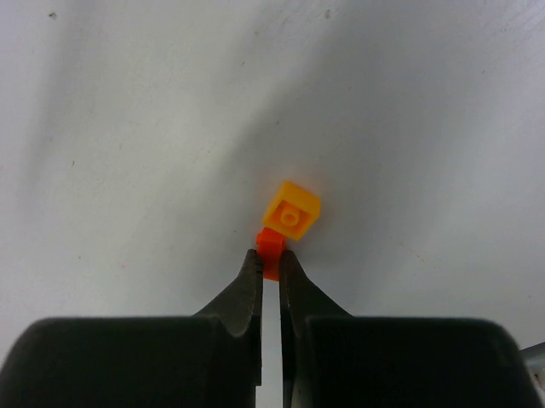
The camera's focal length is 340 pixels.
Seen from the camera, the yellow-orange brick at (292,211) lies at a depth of 12.4 cm.
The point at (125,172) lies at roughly 14.0 cm from the camera.
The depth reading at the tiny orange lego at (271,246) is 13.5 cm.
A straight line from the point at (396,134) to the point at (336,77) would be 2.7 cm long.
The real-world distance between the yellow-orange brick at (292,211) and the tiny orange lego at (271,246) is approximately 2.0 cm.
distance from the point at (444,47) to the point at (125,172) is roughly 12.4 cm
